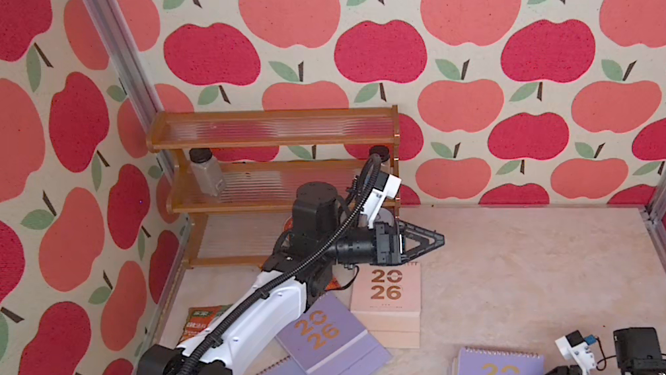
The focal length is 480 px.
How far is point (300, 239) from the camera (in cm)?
67.7
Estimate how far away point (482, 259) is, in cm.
113.0
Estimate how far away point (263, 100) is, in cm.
104.1
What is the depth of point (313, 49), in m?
0.965
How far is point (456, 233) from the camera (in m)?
1.176
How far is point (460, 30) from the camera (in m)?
0.938
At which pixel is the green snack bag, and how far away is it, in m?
(198, 318), 1.004 m
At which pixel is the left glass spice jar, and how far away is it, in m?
(205, 164), 0.985 m
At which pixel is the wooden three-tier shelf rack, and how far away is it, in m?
(236, 176), 1.188 m
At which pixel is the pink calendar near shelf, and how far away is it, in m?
(387, 300), 1.041 m
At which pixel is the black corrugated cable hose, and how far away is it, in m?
(337, 237), 0.614 m
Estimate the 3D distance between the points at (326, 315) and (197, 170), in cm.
39.8
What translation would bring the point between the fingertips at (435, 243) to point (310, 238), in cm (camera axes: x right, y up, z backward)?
-17.9, 0.4, 9.3
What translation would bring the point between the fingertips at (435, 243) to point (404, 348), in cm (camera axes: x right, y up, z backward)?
-4.6, -20.9, -22.3
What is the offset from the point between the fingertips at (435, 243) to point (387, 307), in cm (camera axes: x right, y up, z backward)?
-8.3, -13.3, -27.2
